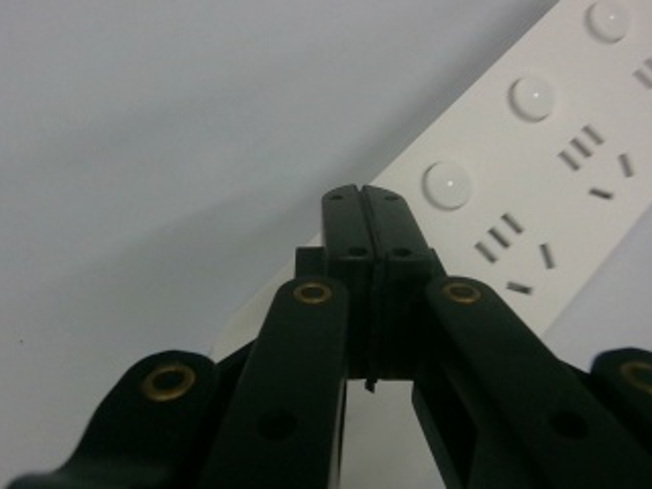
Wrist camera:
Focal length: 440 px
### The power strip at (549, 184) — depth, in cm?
13.9 cm

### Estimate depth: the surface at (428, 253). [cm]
8.5 cm

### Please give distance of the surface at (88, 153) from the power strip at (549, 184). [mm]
155 mm

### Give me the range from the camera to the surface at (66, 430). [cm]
13.9 cm

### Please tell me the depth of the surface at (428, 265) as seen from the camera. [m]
0.083 m

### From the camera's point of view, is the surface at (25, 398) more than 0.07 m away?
yes

